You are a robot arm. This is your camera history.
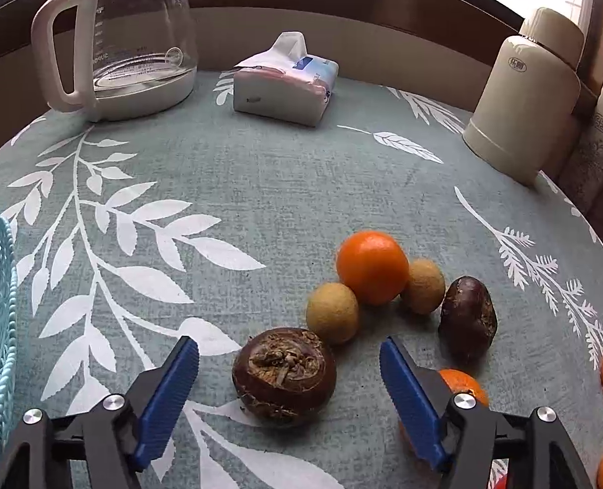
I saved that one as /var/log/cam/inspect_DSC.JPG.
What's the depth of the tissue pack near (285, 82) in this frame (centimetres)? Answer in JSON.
{"estimate_cm": 26.5}
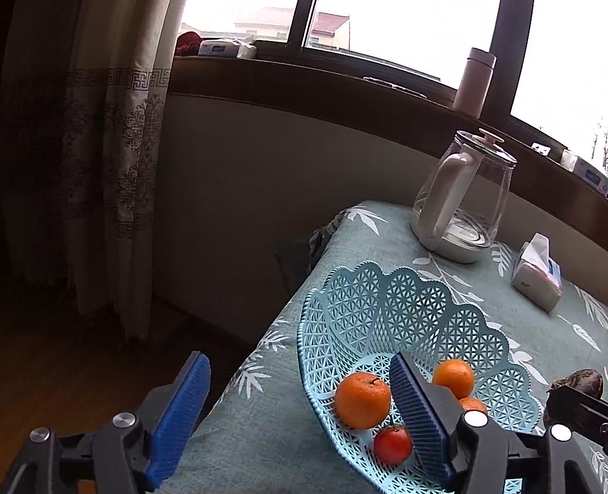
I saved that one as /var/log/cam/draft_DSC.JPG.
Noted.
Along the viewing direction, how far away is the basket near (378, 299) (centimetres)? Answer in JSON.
{"estimate_cm": 27.3}
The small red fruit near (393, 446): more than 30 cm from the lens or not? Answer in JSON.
{"estimate": false}
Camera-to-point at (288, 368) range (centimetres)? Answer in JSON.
{"estimate_cm": 22.9}
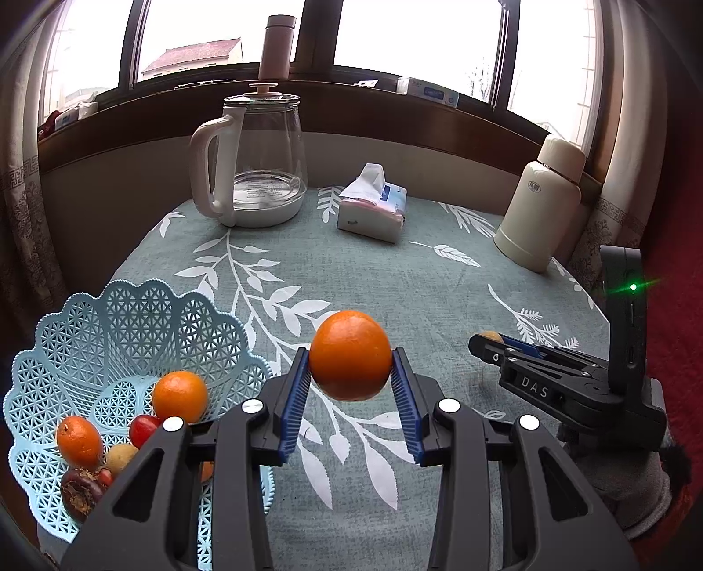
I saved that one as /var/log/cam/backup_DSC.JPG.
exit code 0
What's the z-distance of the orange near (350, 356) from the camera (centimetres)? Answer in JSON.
{"estimate_cm": 10.5}
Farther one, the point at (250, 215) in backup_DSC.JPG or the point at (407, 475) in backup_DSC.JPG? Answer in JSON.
{"estimate": "point at (250, 215) in backup_DSC.JPG"}
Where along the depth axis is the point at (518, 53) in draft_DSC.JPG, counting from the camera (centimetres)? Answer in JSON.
{"estimate_cm": 55.8}
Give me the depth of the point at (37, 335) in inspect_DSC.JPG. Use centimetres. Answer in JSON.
{"estimate_cm": 10.8}
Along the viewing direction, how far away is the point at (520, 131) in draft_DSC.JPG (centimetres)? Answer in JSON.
{"estimate_cm": 63.9}
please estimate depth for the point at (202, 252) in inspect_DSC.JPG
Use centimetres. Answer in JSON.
{"estimate_cm": 16.2}
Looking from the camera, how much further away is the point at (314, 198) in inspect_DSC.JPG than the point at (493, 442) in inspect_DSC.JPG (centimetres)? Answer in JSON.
{"estimate_cm": 15.6}
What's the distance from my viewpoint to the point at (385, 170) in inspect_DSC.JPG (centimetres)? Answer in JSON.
{"estimate_cm": 24.6}
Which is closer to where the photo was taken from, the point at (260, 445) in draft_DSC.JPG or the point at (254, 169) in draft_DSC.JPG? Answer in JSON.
{"estimate": "point at (260, 445) in draft_DSC.JPG"}
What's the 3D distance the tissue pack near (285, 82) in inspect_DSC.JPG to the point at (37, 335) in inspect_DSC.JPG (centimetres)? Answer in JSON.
{"estimate_cm": 28.2}
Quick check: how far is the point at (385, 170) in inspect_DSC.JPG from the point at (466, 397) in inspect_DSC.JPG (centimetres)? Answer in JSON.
{"estimate_cm": 20.6}
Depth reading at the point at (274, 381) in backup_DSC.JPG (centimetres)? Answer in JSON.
{"estimate_cm": 9.2}
